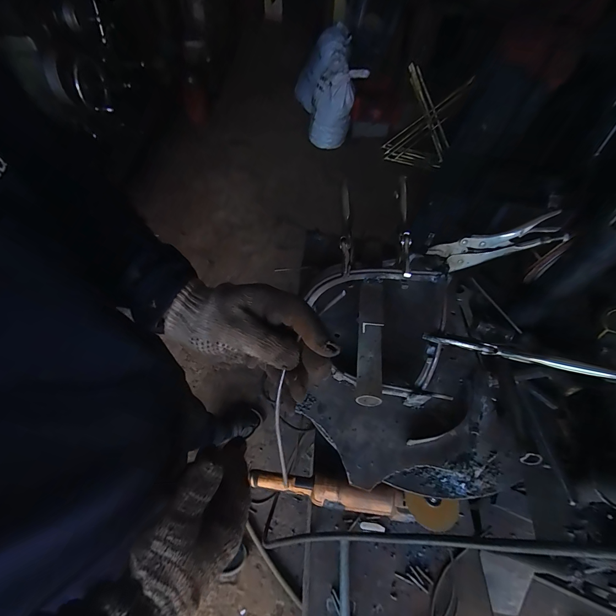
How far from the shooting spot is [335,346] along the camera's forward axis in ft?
0.839

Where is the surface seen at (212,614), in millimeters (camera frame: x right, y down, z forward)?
(-269, 867, 897)

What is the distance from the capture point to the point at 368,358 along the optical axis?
0.417 m

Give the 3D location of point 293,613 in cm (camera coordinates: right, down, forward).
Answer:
(-4.2, 87.4, 90.7)

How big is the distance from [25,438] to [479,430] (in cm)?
46.5

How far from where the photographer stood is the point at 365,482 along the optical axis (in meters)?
0.373

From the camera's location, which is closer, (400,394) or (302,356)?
(302,356)

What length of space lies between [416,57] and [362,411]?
2.434 m

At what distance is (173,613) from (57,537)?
0.123 meters

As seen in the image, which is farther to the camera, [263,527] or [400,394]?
[263,527]

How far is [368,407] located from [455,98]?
90.85 inches

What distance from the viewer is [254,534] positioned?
1.005 meters

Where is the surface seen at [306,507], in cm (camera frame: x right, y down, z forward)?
(-0.5, 66.2, 105.5)

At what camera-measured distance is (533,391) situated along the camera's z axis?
0.482 m

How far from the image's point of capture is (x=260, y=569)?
95.9 centimetres

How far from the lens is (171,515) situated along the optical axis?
0.867ft

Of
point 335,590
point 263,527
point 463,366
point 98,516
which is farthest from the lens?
point 263,527

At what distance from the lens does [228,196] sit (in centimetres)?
188.5

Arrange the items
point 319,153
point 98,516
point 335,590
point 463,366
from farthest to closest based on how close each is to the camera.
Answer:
point 319,153 > point 335,590 > point 463,366 > point 98,516

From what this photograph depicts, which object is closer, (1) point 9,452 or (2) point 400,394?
(1) point 9,452

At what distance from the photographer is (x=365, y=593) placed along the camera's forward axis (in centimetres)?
55.9

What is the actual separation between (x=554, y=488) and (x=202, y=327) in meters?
0.491

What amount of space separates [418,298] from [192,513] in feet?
1.415
